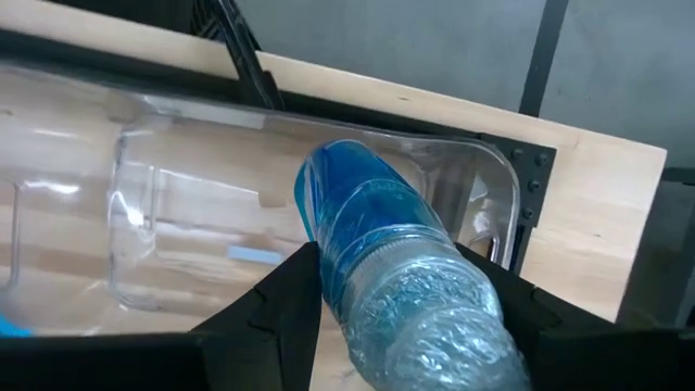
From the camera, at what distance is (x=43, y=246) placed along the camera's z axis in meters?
0.25

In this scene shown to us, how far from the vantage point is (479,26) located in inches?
40.66

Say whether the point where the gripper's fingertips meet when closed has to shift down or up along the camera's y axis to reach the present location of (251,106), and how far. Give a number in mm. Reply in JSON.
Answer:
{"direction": "up", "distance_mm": 79}

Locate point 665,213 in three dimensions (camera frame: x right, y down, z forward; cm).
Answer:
(89.6, 4.8, 100.7)

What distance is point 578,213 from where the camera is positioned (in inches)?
11.20

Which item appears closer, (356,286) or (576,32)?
(356,286)

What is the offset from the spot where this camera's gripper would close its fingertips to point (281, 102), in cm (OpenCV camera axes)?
(-5.9, -8.1, 12.6)

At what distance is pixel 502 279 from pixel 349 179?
0.175 ft

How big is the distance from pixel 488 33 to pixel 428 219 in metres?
1.13

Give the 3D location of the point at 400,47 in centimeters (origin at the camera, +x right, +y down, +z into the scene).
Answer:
(13.2, -43.3, 101.9)

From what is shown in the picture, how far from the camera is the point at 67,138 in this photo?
0.797ft

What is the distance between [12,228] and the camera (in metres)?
0.25

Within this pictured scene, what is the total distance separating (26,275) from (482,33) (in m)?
1.13

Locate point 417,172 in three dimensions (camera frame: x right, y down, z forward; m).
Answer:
(0.048, -0.019, 0.271)

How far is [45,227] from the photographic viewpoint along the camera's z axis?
0.25m

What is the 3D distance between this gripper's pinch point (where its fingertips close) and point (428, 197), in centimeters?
17.2

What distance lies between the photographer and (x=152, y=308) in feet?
0.87

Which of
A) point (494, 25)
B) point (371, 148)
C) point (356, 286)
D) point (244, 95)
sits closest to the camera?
point (356, 286)

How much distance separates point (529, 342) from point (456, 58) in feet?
3.62

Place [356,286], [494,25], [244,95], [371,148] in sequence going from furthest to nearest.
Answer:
1. [494,25]
2. [371,148]
3. [244,95]
4. [356,286]

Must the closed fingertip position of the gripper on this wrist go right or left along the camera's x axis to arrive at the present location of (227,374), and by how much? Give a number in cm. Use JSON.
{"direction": "left", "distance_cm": 2.6}

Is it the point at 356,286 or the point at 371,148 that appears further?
the point at 371,148

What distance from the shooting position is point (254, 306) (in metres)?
0.07

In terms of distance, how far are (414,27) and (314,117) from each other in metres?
0.91

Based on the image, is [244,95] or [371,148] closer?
[244,95]

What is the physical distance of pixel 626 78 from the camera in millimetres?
1084

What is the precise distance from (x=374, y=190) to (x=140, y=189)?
0.716 feet
